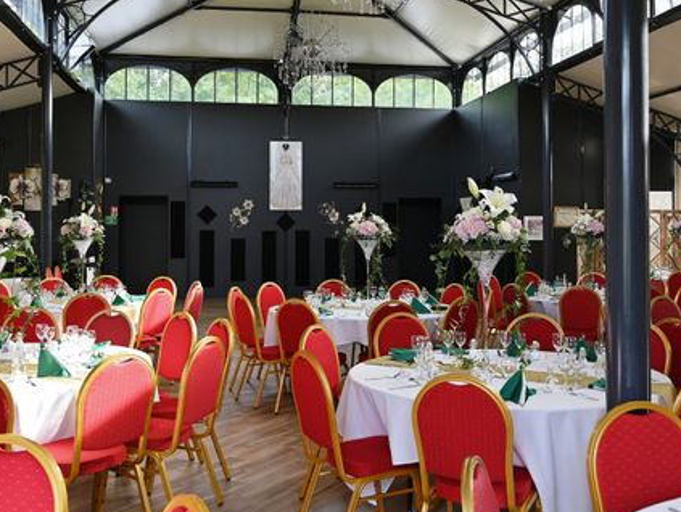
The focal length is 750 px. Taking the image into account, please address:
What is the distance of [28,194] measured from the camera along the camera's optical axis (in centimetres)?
1563

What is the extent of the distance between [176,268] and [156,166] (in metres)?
2.43

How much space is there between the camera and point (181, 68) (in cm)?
1775

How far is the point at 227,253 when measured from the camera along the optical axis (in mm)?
17727

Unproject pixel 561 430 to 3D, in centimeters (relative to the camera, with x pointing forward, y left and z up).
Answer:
(337, -100, -79)

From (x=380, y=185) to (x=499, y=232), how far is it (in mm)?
13941

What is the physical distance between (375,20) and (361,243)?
30.8 ft

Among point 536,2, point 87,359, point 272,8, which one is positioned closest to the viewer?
point 87,359

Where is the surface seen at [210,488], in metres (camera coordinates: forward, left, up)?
(4.82, 0.82, -1.47)

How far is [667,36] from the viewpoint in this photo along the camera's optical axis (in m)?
11.5

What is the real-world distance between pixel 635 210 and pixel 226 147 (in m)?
15.3

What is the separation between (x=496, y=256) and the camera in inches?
179

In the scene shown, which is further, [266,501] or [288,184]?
[288,184]

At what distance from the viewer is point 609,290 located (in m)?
3.27

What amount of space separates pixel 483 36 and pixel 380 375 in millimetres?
13294

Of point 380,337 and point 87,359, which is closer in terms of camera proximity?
point 87,359

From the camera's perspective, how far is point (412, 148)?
1833cm

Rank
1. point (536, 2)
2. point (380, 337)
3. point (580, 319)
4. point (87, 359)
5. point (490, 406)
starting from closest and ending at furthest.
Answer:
point (490, 406)
point (87, 359)
point (380, 337)
point (580, 319)
point (536, 2)

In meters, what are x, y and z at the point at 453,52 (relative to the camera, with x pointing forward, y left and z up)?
(17.44, -2.68, 4.84)

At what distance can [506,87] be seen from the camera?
1534cm

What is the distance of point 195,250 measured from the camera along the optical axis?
17626 millimetres

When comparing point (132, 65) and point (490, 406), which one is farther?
point (132, 65)

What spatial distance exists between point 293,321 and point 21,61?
30.5ft
